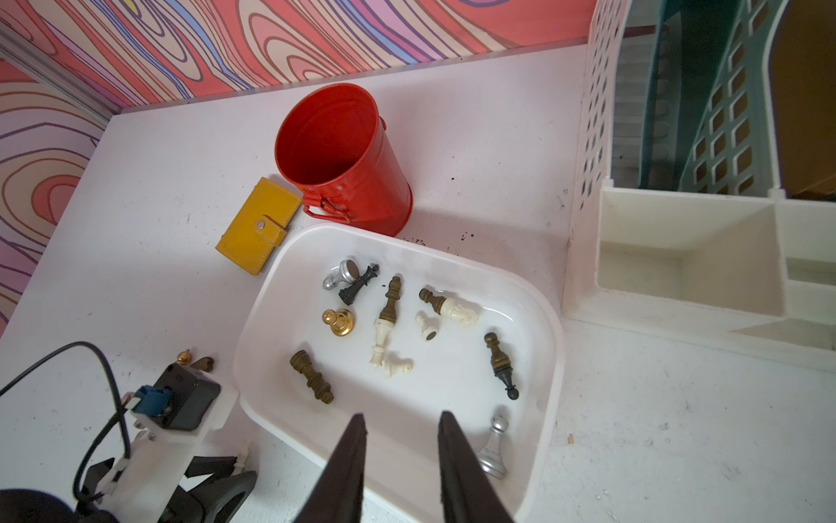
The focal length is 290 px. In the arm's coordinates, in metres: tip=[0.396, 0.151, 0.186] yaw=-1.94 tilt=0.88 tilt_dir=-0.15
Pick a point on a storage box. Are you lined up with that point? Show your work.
Storage box: pixel (452, 384)
Going straight down, the gripper lands at: (456, 403)
Error right in the image ≈ -0.003 m
Error up in the image ≈ 0.014 m
Image right, in the arm's axes = (cos(yaw), sin(yaw)) = (cos(-1.94), sin(-1.94)) = (-0.361, -0.933)
Image up, in the arm's axes = (-sin(yaw), cos(yaw)) = (0.933, -0.361)
Move = error right × image right + error up × image up = -0.003 × (-0.361, -0.933) + 0.014 × (0.933, -0.361) = (0.014, -0.002) m
Goal = tip + move = (0.396, 0.151) + (0.014, -0.002) = (0.410, 0.149) m
Distance to move = √(0.014² + (-0.002)²) = 0.014 m
Lined up (within 0.02 m)? 0.014 < 0.02, so yes
